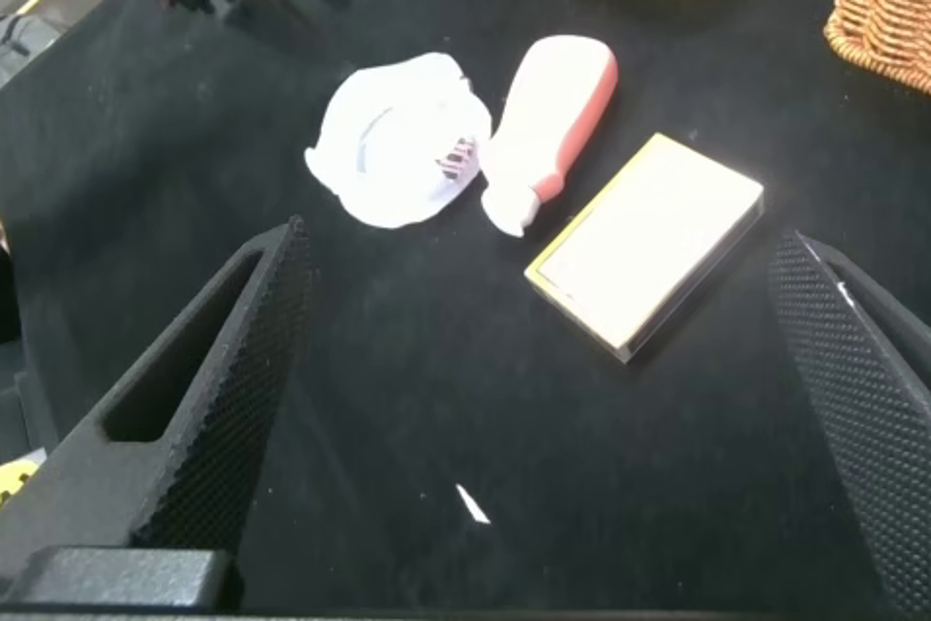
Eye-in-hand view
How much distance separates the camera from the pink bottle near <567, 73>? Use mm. Roughly 333 mm from the viewpoint.
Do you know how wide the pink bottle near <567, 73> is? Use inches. It measures about 1.8 in.
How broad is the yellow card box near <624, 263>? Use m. My estimate is 0.063 m.
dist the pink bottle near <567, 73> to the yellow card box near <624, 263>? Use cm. It's about 11.5 cm.
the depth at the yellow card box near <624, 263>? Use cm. Close to 28.1 cm.
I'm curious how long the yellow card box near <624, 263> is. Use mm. Around 95 mm, longest side.
